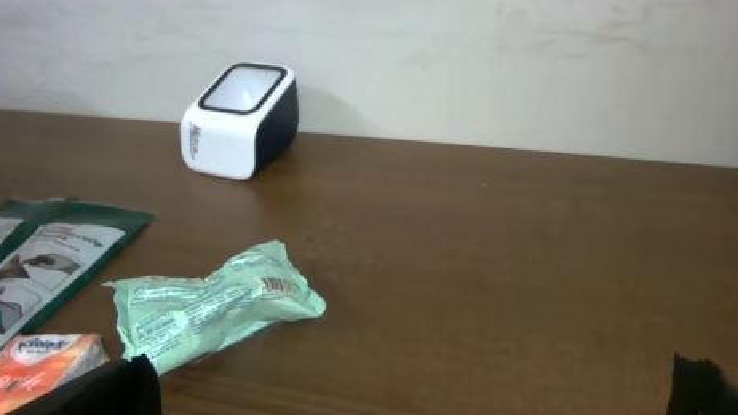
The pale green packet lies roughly 24.3 centimeters from the fingertips.
